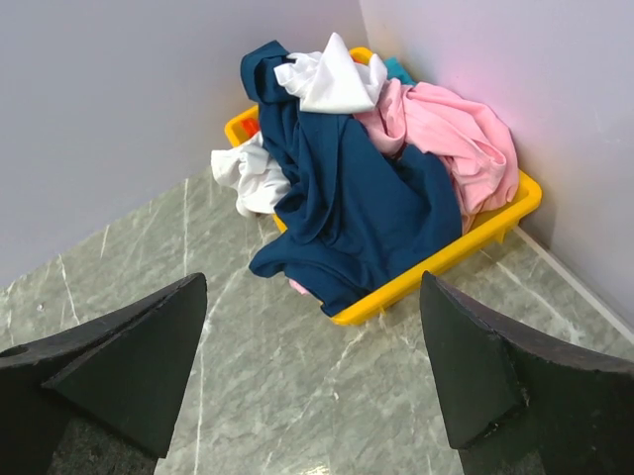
How far does the navy shirt @ <347, 197> lie from the point of view of this shot? Round it. Answer in a sentence. -> The estimated depth of the navy shirt @ <347, 197> from the camera is 40cm.
Find a white shirt and give the pixel. -> <327, 79>
Please identify which of the point at <557, 93> and the point at <123, 183> is nearest the camera. Answer in a sentence. -> Of the two, the point at <557, 93> and the point at <123, 183>, the one nearest the camera is the point at <557, 93>.
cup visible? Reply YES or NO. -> NO
Where in the image can you see a yellow bin? -> <495, 223>
What distance separates the point at <95, 19> from the camera? Round it. Answer in a sentence. -> Seen from the camera, the point at <95, 19> lies at a depth of 44cm.
